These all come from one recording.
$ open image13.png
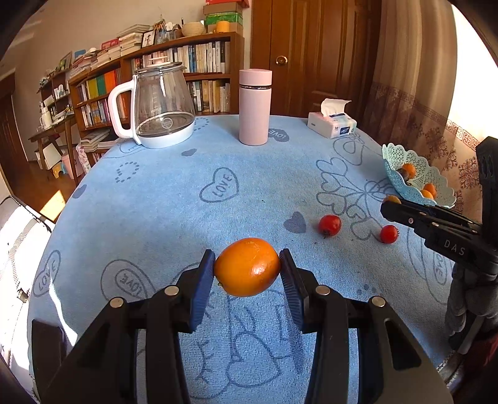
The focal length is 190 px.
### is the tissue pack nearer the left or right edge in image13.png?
right

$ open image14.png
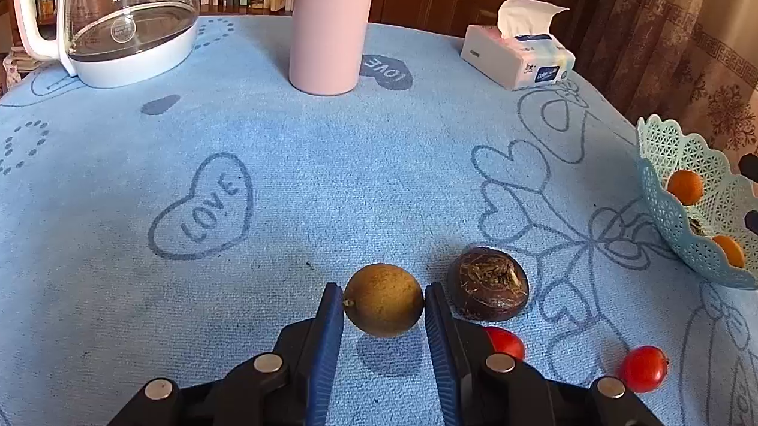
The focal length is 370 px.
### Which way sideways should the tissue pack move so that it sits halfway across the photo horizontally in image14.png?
left

